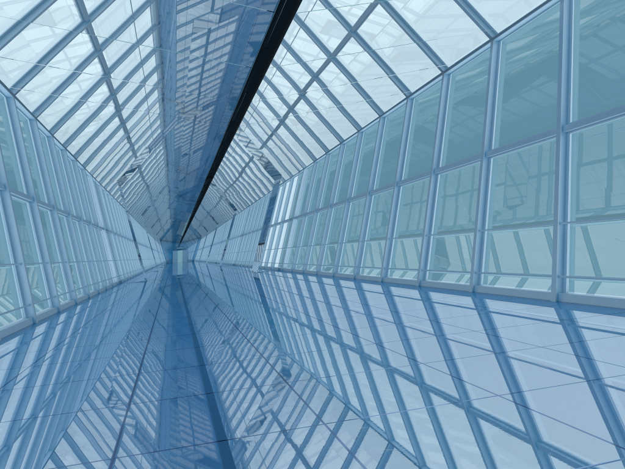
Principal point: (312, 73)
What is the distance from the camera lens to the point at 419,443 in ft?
7.51

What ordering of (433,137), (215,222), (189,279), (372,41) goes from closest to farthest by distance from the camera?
(372,41) → (189,279) → (433,137) → (215,222)

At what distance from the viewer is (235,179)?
2148 centimetres

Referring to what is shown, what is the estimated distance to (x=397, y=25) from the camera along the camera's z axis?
25.4ft

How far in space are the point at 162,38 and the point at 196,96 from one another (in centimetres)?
262

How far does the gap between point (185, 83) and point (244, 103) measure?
1.58m

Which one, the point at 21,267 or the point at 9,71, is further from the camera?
the point at 9,71

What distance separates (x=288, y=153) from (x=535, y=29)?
128 feet

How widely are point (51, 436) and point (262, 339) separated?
110 inches

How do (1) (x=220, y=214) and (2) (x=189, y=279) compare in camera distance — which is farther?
(1) (x=220, y=214)

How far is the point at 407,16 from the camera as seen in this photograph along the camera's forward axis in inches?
293

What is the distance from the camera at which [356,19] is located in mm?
7018

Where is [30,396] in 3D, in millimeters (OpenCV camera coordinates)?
(-1992, 2276, 3647)

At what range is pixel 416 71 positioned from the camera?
1110 centimetres

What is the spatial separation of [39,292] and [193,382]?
61.6 feet

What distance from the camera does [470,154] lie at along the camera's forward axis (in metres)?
39.5

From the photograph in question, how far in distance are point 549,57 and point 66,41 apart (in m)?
48.1

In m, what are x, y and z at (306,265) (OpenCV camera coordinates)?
(-0.22, 7.22, 19.44)

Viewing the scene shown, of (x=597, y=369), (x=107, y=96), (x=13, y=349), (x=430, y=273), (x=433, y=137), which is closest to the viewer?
(x=597, y=369)

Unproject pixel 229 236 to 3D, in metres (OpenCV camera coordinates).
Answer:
(-6.77, 13.21, 41.99)

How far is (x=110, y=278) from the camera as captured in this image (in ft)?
63.9

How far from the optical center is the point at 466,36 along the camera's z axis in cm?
936

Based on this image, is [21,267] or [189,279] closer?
[21,267]
